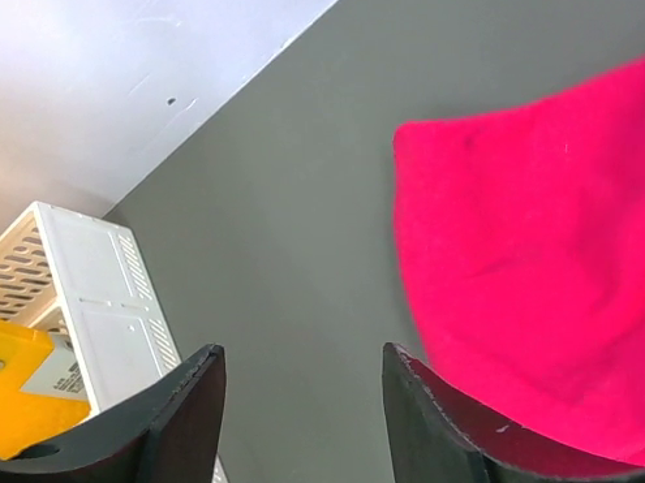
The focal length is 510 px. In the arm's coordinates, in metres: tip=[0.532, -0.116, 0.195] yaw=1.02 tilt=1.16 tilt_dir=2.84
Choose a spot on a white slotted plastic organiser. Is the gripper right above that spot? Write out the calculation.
White slotted plastic organiser: at (64, 271)
Going straight down, the gripper lands at: (445, 382)
Gap right in the image ≈ -0.226 m
Gap up in the image ≈ 0.074 m
Image right, in the arm's axes = (cos(yaw), sin(yaw)) = (cos(1.02), sin(1.02)) = (0.523, 0.852)
Image up, in the arm's axes = (-sin(yaw), cos(yaw)) = (-0.852, 0.523)
Move = gap right * image right + gap up * image up = -0.226 * (0.523, 0.852) + 0.074 * (-0.852, 0.523) = (-0.181, -0.154) m
Goal = tip + move = (0.532, -0.116) + (-0.181, -0.154) = (0.351, -0.270) m
Distance to move = sqrt((-0.181)^2 + (-0.154)^2) = 0.238 m
Lined up (within 0.02 m)? 0.238 >= 0.02, so no
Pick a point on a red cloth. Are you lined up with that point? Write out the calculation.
Red cloth: at (554, 215)
Going straight down, the gripper lands at: (445, 382)
Gap right in the image ≈ 0.064 m
Gap up in the image ≈ 0.083 m
Image right, in the arm's axes = (cos(yaw), sin(yaw)) = (cos(1.02), sin(1.02)) = (0.523, 0.852)
Image up, in the arm's axes = (-sin(yaw), cos(yaw)) = (-0.852, 0.523)
Move = gap right * image right + gap up * image up = 0.064 * (0.523, 0.852) + 0.083 * (-0.852, 0.523) = (-0.037, 0.098) m
Goal = tip + move = (0.532, -0.116) + (-0.037, 0.098) = (0.495, -0.018) m
Distance to move = sqrt((-0.037)^2 + 0.098^2) = 0.105 m
Lined up (within 0.02 m)? 0.105 >= 0.02, so no
